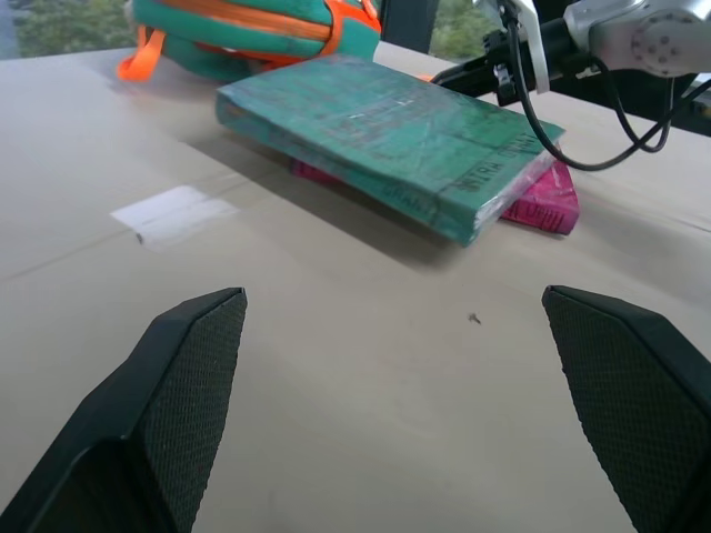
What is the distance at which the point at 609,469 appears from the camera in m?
0.077

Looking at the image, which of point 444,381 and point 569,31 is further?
point 569,31

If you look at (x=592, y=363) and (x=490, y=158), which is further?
(x=490, y=158)

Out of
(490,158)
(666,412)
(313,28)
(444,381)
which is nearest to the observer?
(666,412)

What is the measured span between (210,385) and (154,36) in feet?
1.519

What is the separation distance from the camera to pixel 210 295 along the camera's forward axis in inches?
3.65

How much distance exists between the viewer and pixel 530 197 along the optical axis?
0.325 m

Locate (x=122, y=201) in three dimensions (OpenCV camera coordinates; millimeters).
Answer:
(-156, -45, 291)

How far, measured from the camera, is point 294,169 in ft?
1.130

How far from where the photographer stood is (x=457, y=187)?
27.3 cm

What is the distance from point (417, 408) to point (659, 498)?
13.1 cm

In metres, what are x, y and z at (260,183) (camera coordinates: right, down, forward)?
(-0.072, -0.065, 0.331)

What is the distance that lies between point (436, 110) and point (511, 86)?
6.6 cm

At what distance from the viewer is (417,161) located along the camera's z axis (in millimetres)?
293

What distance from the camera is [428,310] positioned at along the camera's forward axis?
24.5 cm

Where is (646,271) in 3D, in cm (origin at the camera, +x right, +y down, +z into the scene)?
(20.6, 0.2, 30.8)

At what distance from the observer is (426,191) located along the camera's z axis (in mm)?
268

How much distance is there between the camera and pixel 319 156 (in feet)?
0.993

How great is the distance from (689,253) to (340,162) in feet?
0.913

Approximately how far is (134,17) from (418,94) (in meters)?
0.289

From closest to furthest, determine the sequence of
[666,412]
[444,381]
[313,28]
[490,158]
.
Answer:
[666,412]
[444,381]
[490,158]
[313,28]

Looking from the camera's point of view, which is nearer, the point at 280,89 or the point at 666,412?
the point at 666,412

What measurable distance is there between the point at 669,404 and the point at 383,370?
151 mm
